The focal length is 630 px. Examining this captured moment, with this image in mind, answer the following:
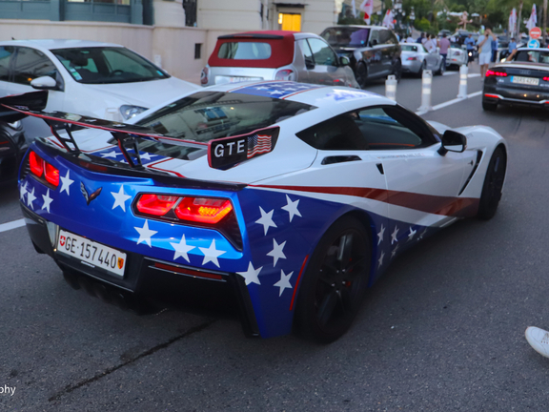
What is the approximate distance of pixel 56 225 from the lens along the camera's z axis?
3.18m

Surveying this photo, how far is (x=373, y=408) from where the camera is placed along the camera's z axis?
2849 mm

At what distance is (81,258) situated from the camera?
3103 mm

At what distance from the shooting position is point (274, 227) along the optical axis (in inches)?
113

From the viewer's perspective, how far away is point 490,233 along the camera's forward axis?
17.8 feet

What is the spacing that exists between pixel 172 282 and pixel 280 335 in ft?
1.95

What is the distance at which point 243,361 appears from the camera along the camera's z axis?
3.24 metres

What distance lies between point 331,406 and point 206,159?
1294mm

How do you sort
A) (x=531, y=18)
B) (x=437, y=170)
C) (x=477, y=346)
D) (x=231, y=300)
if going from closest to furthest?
(x=231, y=300)
(x=477, y=346)
(x=437, y=170)
(x=531, y=18)

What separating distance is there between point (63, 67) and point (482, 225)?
5.14 metres

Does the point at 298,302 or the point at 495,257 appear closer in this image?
the point at 298,302

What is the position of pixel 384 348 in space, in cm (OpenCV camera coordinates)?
(59, 77, 341)

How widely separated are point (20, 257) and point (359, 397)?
2.82m

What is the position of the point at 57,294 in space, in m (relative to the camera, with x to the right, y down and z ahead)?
(-1.37, 0.56, 3.94)

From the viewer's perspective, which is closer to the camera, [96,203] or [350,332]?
[96,203]

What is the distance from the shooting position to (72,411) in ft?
9.00

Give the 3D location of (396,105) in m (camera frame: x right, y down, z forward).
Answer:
(0.83, -0.69, 4.34)

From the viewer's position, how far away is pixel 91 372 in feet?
10.0

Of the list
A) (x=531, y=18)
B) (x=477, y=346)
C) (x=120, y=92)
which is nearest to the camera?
(x=477, y=346)

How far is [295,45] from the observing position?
38.2ft

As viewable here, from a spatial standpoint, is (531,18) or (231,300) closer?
(231,300)

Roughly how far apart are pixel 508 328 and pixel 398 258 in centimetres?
122

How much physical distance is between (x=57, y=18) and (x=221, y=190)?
1690cm
